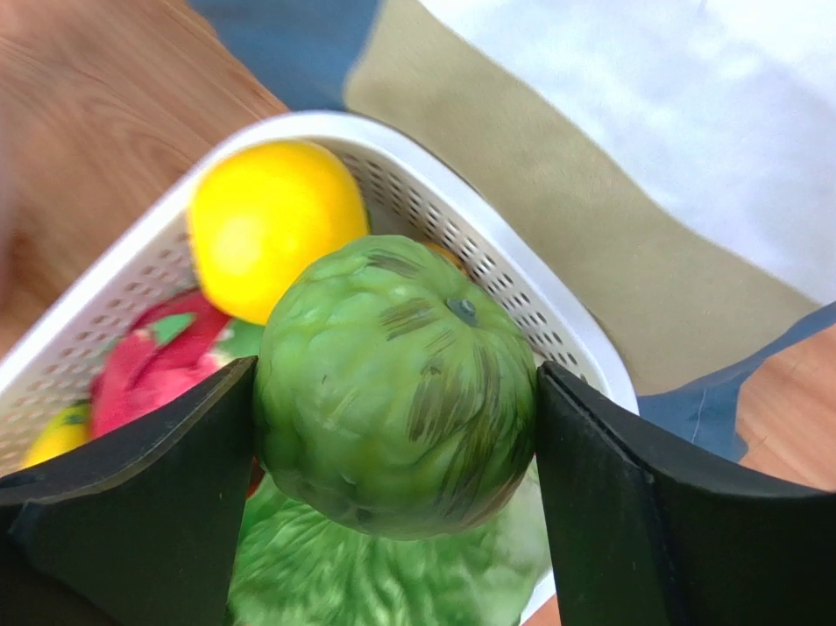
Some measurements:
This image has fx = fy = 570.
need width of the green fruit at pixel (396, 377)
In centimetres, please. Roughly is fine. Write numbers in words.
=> six centimetres
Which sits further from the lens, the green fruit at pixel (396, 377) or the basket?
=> the basket
